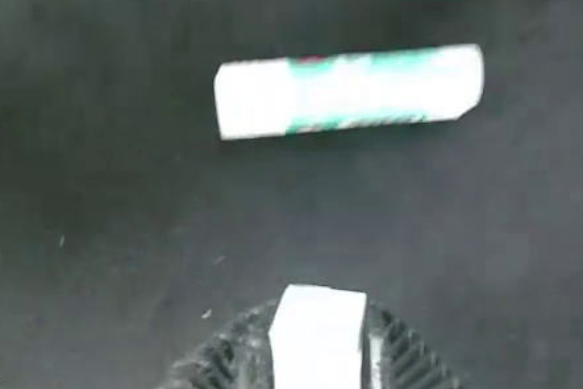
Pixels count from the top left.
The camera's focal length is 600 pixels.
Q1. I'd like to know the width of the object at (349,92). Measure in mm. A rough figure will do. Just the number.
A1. 25

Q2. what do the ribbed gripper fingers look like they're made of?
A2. They look like black plastic or rubber.

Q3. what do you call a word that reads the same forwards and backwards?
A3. A palindrome

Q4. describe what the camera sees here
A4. A long white item with green markings lies on a dark surface, with a white block between black ribbed gripper fingers at the bottom.

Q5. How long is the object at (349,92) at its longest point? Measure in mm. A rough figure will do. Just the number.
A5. 95

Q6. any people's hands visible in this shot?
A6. No, there are no hands in view.

